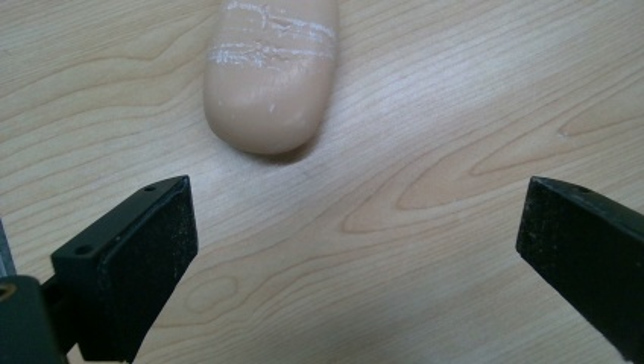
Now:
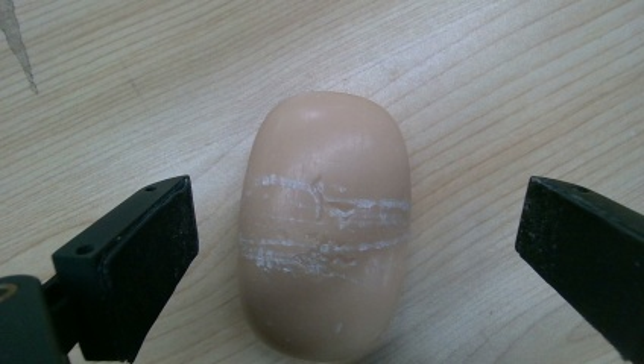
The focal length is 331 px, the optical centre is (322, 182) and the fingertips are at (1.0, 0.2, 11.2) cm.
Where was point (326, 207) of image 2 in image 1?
[270, 22]
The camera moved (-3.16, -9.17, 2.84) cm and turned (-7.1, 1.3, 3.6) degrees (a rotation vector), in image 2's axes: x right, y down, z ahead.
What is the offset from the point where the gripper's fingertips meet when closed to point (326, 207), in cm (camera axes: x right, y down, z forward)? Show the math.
Match in image 1: (270, 22)
Lens distortion: small
Without the rotation = (270, 22) rotated by (7.1, -1.3, -3.6) degrees = (246, -29)
Parallax in y = -29 - 207 = -236 px
Pixels from centre = -29 - 182 = -211 px
Depth = (focal length · move down - pixels from centre · move ahead) / parallax = (331 · (-9.17) - (-211) · 2.84) / (-236) = (-3035.27 - (-599.24)) / (-236) = -2436.03 / (-236) = 10.3 cm
Right of the camera = (x - centre x) · depth / focal length = (326 - 322) · 10.3 / 331 = 0.1 cm
Down from the camera = (y - centre y) · depth / focal length = (207 - 182) · 10.3 / 331 = 0.8 cm
Offset = (right, down, depth) - fingertips = (0.1, 0.8, 10.3) - (1.0, 0.2, 11.2) = (-0.9, 0.6, -0.9) cm
Would the fingertips close on that exact spot? yes
